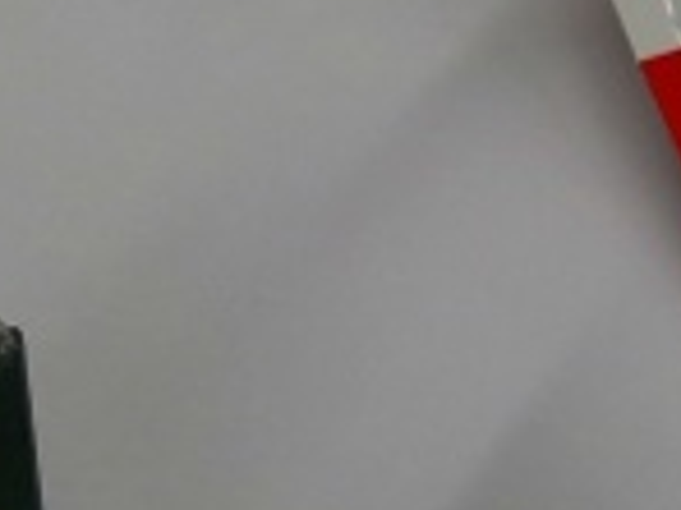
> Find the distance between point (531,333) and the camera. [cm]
18.3 centimeters
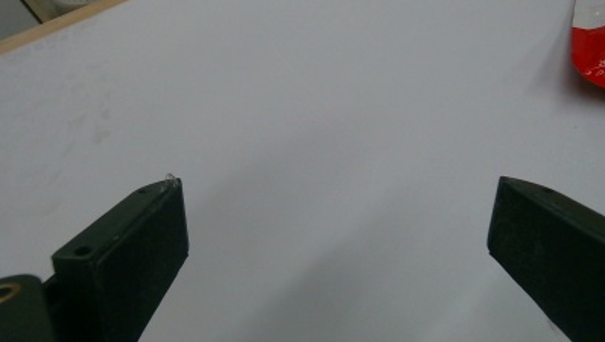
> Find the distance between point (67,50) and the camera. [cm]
29.5 centimeters
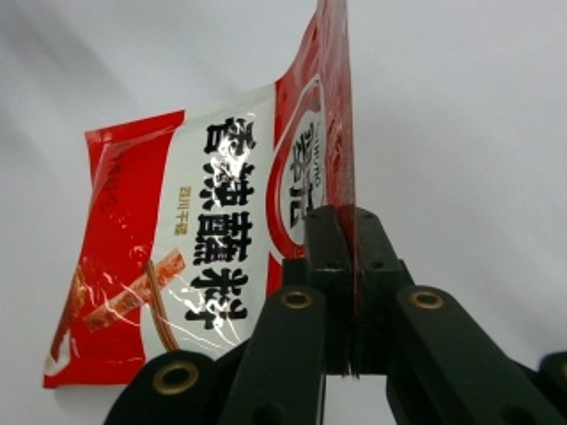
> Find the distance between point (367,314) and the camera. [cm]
7.8 centimeters
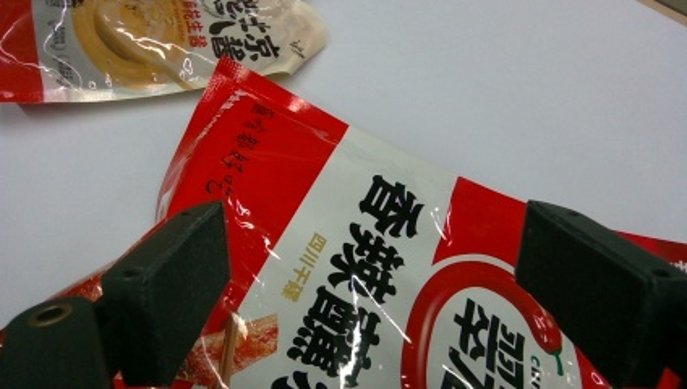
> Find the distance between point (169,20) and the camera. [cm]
17.7 centimeters
